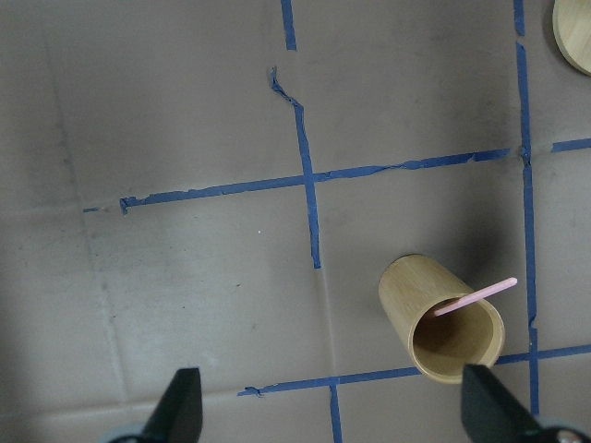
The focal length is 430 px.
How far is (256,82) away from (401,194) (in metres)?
0.20

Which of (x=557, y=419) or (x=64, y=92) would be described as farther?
(x=557, y=419)

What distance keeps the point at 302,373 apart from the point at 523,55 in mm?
424

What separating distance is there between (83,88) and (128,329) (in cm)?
27.0

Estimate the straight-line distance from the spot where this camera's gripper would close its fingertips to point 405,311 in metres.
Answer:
0.24

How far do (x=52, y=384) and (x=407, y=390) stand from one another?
0.42 meters

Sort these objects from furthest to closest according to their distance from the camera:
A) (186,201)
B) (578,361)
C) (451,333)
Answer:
(578,361) > (186,201) > (451,333)

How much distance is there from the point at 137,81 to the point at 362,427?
0.47 meters

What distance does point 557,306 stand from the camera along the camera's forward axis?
48.9cm

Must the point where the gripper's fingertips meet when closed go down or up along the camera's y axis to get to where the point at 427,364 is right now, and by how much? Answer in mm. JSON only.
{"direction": "down", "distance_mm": 69}

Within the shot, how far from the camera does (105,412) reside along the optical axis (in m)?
0.51

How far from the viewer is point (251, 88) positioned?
17.63 inches

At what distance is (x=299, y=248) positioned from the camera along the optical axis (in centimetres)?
47.6

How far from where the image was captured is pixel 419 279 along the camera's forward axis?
0.40 meters

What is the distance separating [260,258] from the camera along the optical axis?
18.80 inches

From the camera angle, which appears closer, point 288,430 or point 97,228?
point 97,228

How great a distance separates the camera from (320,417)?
51.0 cm

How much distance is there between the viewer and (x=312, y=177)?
463 millimetres

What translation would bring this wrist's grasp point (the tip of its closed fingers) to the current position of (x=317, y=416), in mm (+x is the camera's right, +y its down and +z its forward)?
(8, 177, 350)

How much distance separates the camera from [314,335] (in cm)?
49.3

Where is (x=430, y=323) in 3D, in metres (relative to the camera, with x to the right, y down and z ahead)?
(0.142, 0.115, 0.466)

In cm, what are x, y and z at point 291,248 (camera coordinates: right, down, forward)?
(-1.1, 3.4, 47.6)

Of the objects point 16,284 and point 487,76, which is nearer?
point 487,76

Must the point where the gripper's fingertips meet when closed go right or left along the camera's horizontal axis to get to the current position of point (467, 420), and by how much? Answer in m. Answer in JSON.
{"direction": "right", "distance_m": 0.045}

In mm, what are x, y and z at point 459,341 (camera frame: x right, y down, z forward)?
(153, 119, 413)

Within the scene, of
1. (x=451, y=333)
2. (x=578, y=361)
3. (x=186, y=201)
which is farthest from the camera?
(x=578, y=361)

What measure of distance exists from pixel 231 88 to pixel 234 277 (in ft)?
0.68
